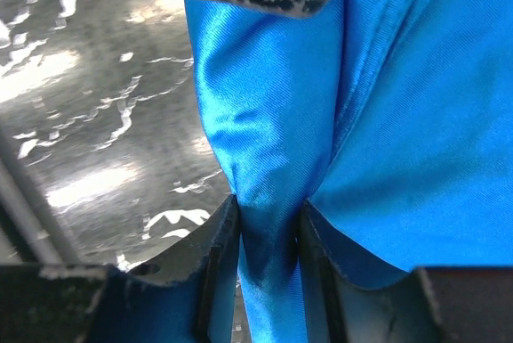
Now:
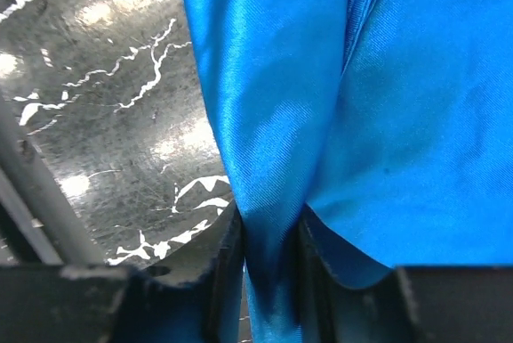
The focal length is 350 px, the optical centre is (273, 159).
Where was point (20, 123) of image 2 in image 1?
[18, 157]
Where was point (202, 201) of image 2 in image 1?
[168, 232]
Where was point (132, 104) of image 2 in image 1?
[109, 145]
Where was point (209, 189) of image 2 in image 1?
[174, 222]
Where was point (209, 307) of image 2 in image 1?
on the gripper
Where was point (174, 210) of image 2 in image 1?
[146, 237]
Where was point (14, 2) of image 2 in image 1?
[11, 59]
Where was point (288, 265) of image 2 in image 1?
moved
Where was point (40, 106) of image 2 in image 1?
[34, 143]
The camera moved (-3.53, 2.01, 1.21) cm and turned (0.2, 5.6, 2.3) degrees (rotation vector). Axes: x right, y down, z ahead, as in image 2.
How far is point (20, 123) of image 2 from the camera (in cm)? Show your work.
Same point in image 1: (18, 157)
Lens distortion: small
Without the rotation = (18, 157) rotated by (-0.2, -5.6, -2.3) degrees = (-38, 170)
Parallax in x = -38 − 20 = -58 px
Pixels from centre = -38 − 273 = -311 px
Depth = (focal length × move right − pixels from centre × move ahead) / parallax = (350 × (-3.53) − (-311) × 1.21) / (-58) = (-1235.5 − (-376.31)) / (-58) = -859.19 / (-58) = 14.8 cm
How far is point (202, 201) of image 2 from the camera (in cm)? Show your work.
Same point in image 1: (168, 232)
Lens distortion: small
Without the rotation = (168, 232) rotated by (-0.2, -5.6, -2.3) degrees = (133, 241)
Parallax in x = 133 − 202 = -69 px
Pixels from centre = 133 − 273 = -140 px
Depth = (focal length × move right − pixels from centre × move ahead) / parallax = (350 × (-3.53) − (-140) × 1.21) / (-69) = (-1235.5 − (-169.4)) / (-69) = -1066.1 / (-69) = 15.5 cm
